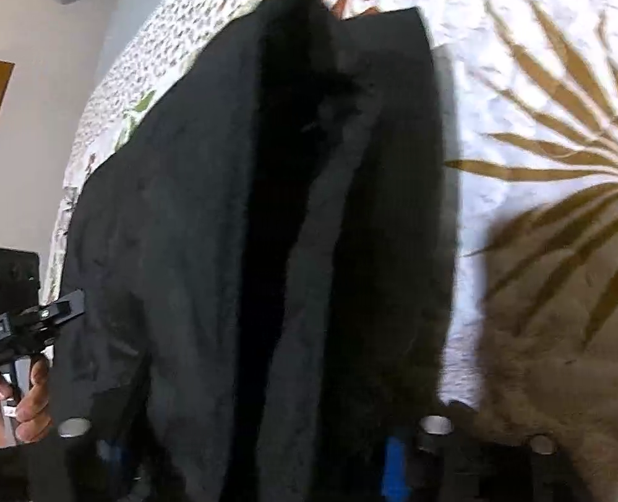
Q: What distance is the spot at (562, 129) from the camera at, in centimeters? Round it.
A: 8 cm
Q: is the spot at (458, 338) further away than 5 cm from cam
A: yes
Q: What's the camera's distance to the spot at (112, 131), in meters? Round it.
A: 0.49 m
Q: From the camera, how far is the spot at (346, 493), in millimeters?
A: 90 mm
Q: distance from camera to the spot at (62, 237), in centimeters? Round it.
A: 70 cm
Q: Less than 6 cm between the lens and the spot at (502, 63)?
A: no
